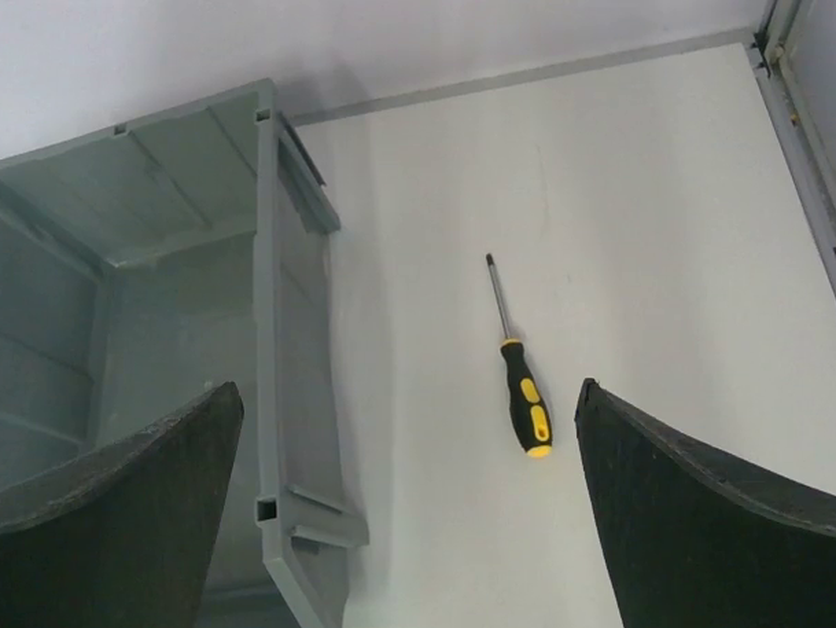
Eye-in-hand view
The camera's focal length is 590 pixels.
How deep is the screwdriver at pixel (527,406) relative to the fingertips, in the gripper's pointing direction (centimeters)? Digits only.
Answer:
16.9
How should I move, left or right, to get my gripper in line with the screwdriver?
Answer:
right
